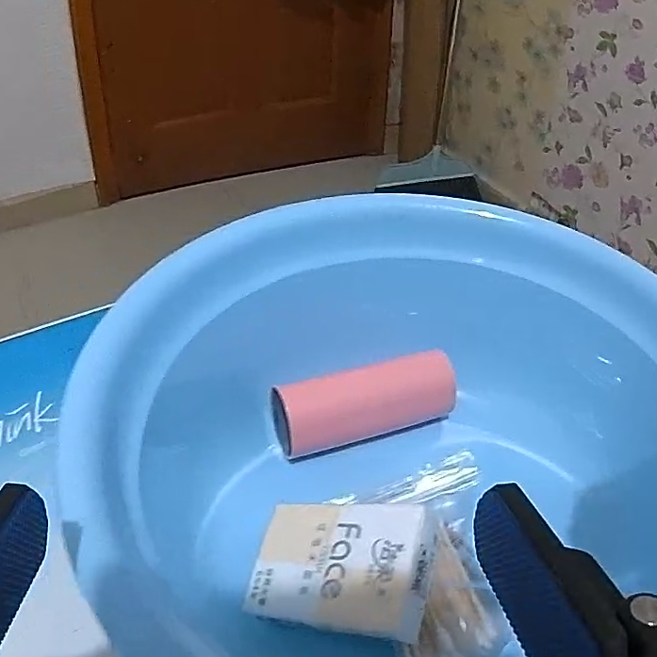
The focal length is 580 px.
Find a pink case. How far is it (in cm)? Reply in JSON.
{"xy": [332, 411], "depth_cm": 25.2}
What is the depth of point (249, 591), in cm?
19.6
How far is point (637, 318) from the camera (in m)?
0.220
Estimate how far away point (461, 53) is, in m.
1.392
